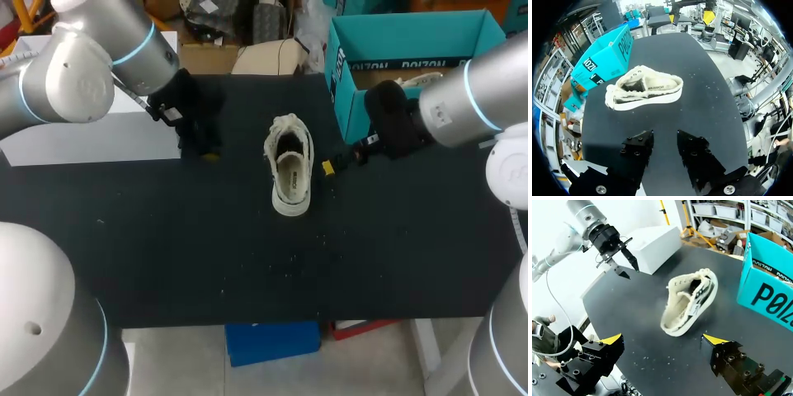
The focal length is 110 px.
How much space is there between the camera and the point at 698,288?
260 millimetres

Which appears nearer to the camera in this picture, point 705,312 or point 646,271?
point 705,312

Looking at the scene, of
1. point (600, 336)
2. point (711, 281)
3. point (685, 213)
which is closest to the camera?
point (711, 281)

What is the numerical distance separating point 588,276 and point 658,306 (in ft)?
4.710

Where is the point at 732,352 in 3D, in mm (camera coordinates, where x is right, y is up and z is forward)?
(56, -43, 62)

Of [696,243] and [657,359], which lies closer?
[657,359]

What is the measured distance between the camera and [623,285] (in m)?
0.520

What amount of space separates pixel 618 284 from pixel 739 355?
0.584 meters

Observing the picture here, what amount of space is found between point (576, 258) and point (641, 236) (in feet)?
3.418

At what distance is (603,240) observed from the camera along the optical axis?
182mm

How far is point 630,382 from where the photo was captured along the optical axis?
238 millimetres

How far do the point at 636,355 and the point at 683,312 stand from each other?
0.202 metres

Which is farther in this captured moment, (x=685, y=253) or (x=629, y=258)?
(x=685, y=253)

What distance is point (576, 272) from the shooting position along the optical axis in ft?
3.541

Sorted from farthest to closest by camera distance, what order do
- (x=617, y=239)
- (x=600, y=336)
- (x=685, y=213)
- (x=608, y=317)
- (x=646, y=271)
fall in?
(x=685, y=213)
(x=646, y=271)
(x=608, y=317)
(x=600, y=336)
(x=617, y=239)

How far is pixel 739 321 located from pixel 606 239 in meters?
0.416

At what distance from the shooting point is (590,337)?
4.169ft

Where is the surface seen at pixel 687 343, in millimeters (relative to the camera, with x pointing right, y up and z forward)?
(71, -128, 272)

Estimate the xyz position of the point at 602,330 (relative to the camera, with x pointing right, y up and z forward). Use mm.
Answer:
(-264, -140, 389)

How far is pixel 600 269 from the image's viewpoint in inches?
52.46

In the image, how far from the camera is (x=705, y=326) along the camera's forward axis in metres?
0.285

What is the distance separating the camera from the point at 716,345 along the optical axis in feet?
0.254

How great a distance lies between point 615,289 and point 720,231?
2.247 meters
